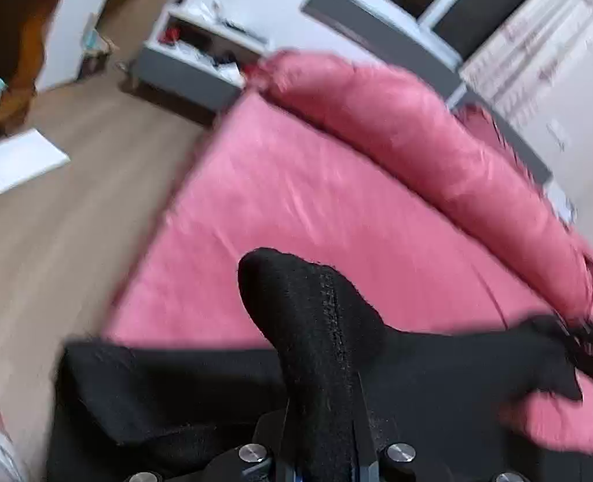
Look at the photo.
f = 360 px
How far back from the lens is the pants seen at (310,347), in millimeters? 94 millimeters
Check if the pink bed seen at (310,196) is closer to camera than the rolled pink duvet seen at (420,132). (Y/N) Y
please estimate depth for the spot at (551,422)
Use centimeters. 37.9 centimeters
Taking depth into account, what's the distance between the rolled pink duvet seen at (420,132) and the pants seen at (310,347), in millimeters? 684 millimeters
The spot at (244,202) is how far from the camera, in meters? 0.383 meters
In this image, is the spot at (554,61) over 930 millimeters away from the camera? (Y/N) Y
